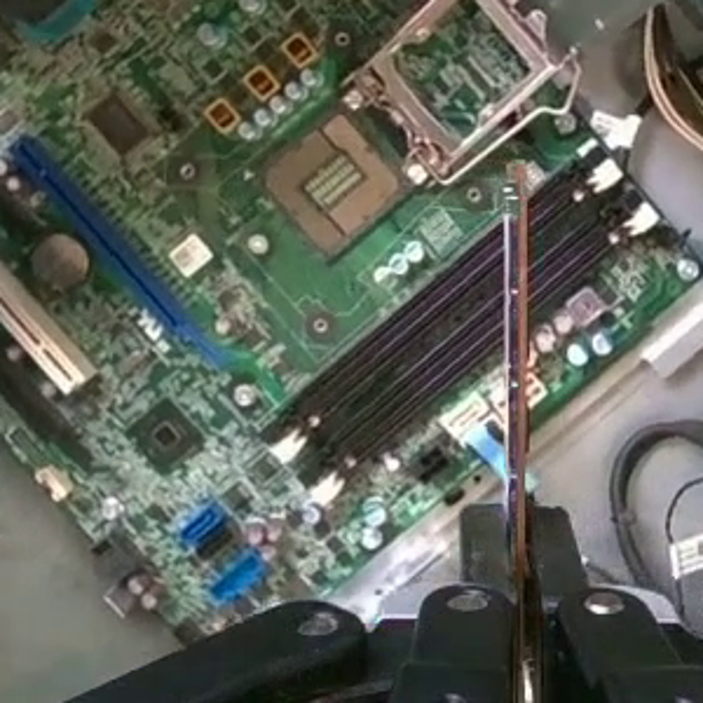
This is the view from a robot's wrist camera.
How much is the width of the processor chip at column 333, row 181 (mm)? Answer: 39
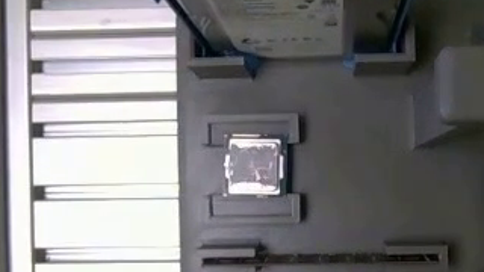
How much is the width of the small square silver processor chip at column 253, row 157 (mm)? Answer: 35
